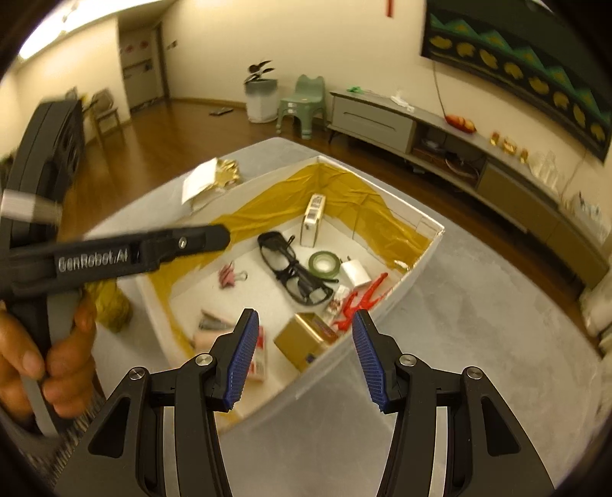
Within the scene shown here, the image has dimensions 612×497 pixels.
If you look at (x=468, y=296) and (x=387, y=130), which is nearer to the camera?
(x=468, y=296)

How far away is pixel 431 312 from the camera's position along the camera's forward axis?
11.93 inches

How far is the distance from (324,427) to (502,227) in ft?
5.37

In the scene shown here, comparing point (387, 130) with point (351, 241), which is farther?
point (387, 130)

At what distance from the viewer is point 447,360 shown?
25.3 centimetres

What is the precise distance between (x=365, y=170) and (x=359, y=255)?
128.1cm

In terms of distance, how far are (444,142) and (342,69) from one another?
39.33 inches

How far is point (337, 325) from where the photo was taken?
11.20 inches

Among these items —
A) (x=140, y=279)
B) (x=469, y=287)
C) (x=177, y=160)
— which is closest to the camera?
(x=140, y=279)

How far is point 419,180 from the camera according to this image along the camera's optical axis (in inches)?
56.33

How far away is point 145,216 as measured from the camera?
43.9cm

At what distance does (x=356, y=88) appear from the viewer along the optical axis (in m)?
1.41

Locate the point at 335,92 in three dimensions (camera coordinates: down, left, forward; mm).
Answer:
(-1128, -230, 1366)

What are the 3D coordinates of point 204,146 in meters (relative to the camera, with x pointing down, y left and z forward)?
(-0.915, 0.845, 1.755)

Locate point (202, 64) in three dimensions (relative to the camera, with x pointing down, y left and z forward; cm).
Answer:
(-289.6, 153.5, 249.2)

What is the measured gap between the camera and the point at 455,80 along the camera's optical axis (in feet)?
3.22

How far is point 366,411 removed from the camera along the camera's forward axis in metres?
0.22

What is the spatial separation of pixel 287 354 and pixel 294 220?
0.24 meters

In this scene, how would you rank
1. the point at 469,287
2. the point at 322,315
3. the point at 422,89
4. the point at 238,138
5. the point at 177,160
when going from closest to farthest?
the point at 322,315 < the point at 469,287 < the point at 422,89 < the point at 177,160 < the point at 238,138

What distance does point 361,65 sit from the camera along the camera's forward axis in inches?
53.30

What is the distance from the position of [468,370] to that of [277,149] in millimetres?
678

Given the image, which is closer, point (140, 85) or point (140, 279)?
point (140, 279)

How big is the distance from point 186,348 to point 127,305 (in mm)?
173
